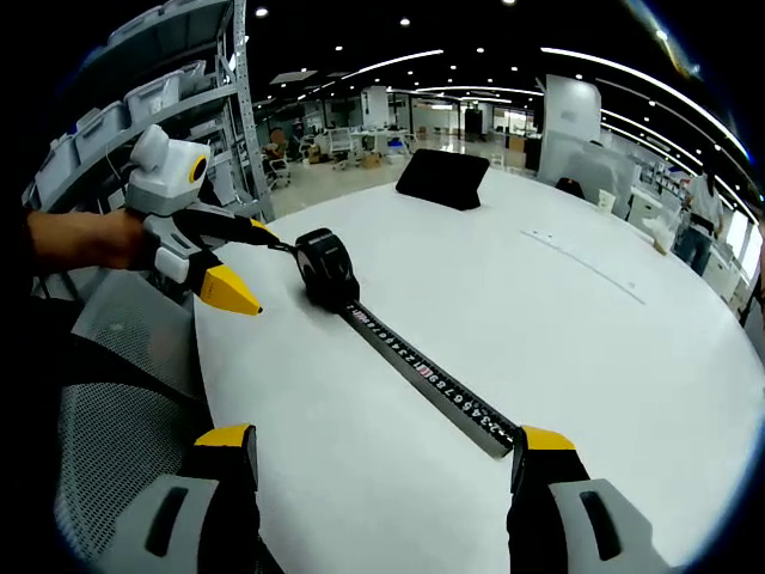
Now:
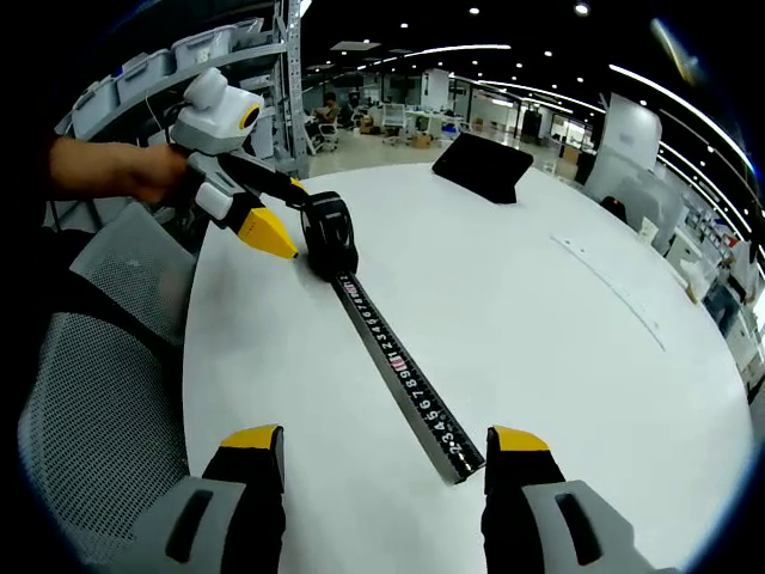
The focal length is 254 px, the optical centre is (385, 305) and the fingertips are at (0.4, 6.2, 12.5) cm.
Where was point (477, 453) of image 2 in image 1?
[514, 426]
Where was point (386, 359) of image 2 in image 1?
[413, 369]
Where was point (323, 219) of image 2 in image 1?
[323, 255]
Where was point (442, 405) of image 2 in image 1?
[473, 396]
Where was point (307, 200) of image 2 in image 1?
[301, 240]
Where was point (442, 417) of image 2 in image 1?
[476, 405]
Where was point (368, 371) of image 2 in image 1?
[396, 383]
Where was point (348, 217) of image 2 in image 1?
[344, 249]
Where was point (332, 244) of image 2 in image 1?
[335, 278]
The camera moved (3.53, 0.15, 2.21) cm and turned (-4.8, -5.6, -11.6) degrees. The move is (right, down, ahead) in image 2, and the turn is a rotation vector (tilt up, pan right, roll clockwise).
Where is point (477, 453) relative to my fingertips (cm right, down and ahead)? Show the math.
Same point in image 1: (514, 426)
Lens distortion: too large to triangulate
Depth ≈ 14.4 cm
Right of the camera ≈ 6.3 cm
Down from the camera ≈ 10.2 cm
Offset = (right, down, depth) - fingertips = (6.3, 10.2, 14.4) - (0.4, 6.2, 12.5) = (5.9, 4.0, 1.9) cm
Between the fingers? no
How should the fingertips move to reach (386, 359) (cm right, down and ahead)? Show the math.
Same point in image 1: (413, 369)
Lens distortion: small
With the camera's turn undone = (413, 369) rotated by (4.8, 5.6, 11.6) degrees = (426, 354)
Shift in x = 426 - 386 = 40 px
Pixels from centre = 426 - 385 = 41 px
Depth = (focal length * move right - pixels from centre * move ahead) / shift = (254 * 3.53 - 41 * 2.21) / 40 = (896.62 - 90.61) / 40 = 806.01 / 40 = 20.2 cm
Right of the camera = (x - centre x) * depth / focal length = (386 - 385) * 20.2 / 254 = 0.1 cm
Down from the camera = (y - centre y) * depth / focal length = (359 - 305) * 20.2 / 254 = 4.3 cm
Offset = (right, down, depth) - fingertips = (0.1, 4.3, 20.2) - (0.4, 6.2, 12.5) = (-0.3, -1.9, 7.7) cm
Between the fingers? no
